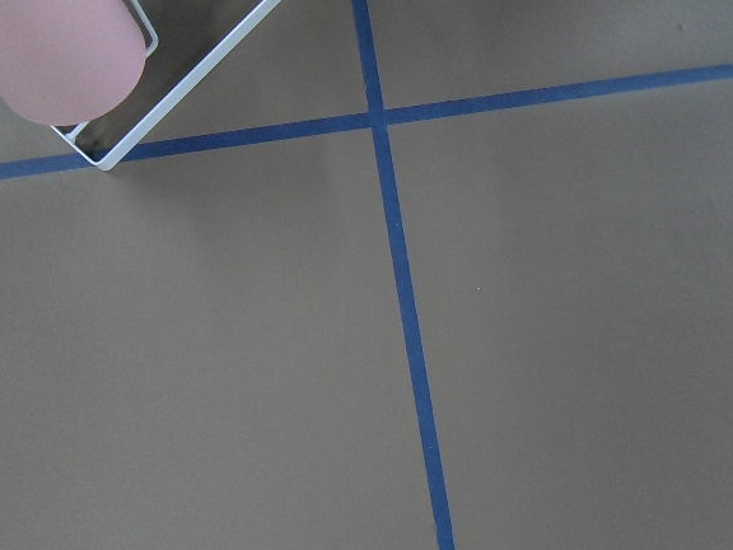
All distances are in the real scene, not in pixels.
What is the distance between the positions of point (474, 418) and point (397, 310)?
0.081 m

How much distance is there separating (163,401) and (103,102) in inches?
6.78

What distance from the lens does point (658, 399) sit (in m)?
0.364

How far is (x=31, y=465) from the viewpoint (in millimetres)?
350

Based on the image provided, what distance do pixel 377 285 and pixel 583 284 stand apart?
0.129m

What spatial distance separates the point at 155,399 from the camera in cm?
35.5

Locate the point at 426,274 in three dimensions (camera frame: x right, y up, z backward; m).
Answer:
(0.038, 0.000, -0.367)

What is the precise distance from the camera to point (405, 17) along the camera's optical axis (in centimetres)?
38.3

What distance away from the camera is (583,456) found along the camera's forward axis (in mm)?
359

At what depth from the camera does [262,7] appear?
14.72 inches

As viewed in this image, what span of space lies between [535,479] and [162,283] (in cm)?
25.7

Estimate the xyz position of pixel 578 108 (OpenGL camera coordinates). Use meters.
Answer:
(0.136, 0.106, -0.380)

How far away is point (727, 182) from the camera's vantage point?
37.9 centimetres

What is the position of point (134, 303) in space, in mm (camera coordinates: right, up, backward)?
(-141, -17, -360)

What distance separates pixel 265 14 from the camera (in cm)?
37.9

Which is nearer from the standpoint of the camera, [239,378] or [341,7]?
[239,378]

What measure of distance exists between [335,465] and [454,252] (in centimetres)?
14.9

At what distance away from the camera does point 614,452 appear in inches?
14.18

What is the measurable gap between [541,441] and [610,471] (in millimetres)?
46
